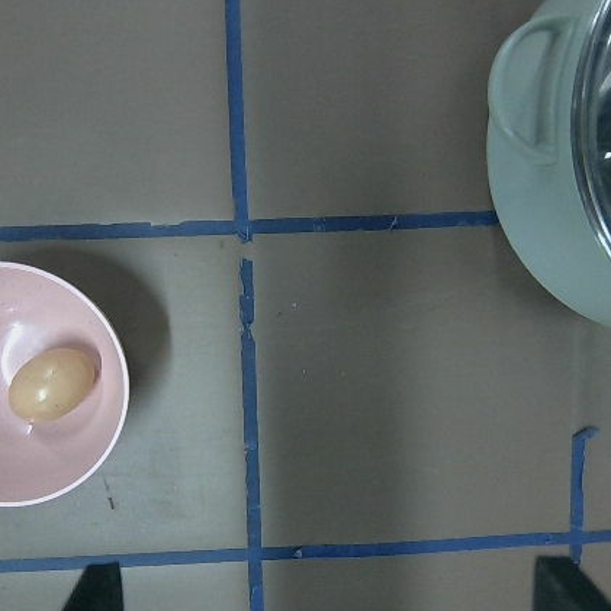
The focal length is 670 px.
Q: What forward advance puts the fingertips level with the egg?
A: About 0.271 meters
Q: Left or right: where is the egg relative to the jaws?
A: Left
